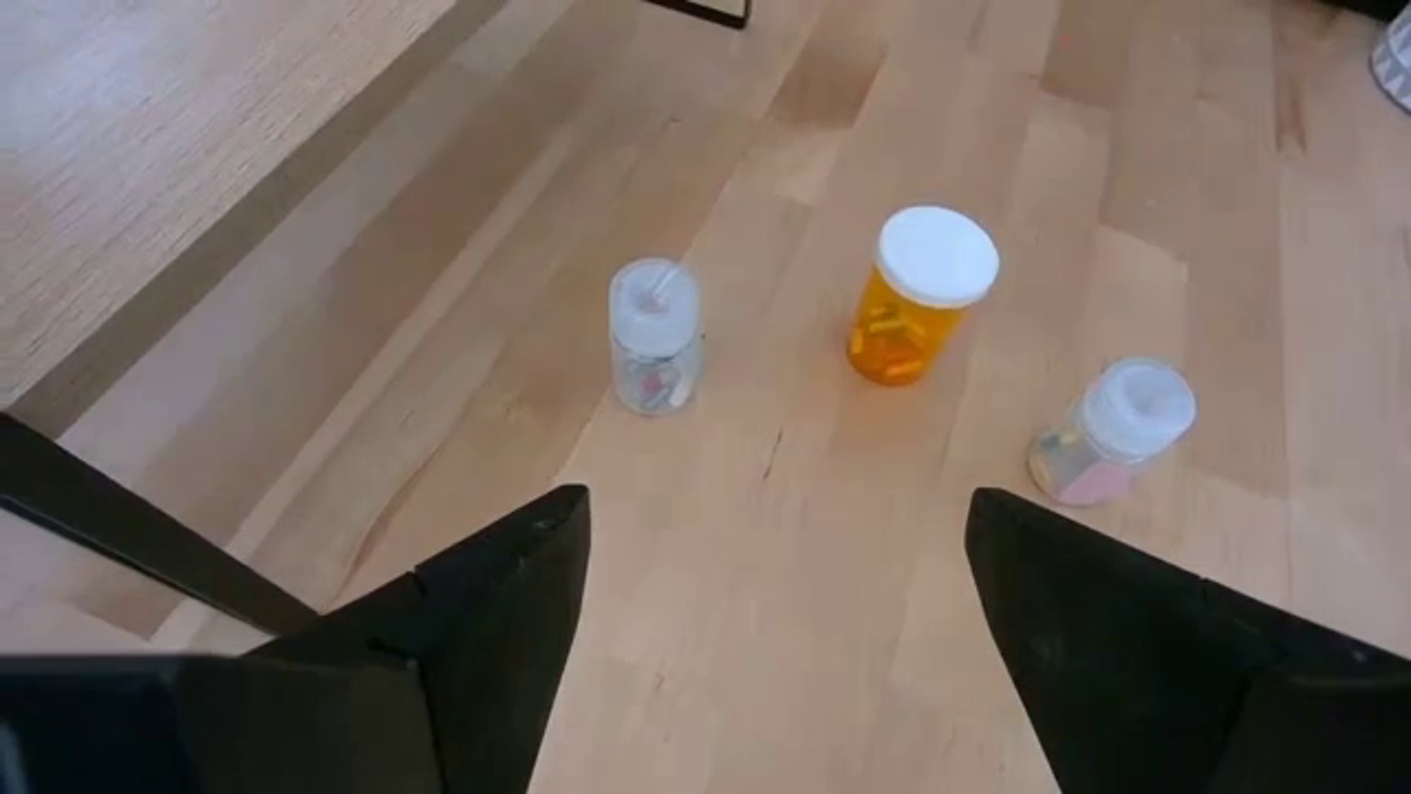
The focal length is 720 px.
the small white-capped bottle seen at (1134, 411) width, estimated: 0.031 m
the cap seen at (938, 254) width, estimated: 0.045 m
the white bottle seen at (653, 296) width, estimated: 0.031 m
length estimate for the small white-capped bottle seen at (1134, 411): 0.067 m
